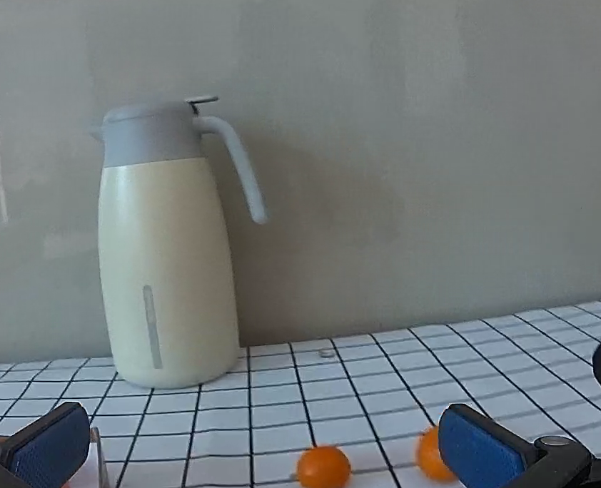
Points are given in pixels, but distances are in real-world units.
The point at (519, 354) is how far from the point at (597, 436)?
Around 7.0 inches.

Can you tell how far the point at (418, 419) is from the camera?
Around 16.0 inches.

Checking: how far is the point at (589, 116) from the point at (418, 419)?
Around 19.3 inches.

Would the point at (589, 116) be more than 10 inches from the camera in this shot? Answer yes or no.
Yes.

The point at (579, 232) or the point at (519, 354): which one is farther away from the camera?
The point at (579, 232).

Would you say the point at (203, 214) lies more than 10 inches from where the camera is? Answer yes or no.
Yes.

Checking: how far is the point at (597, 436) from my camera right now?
Around 13.4 inches.

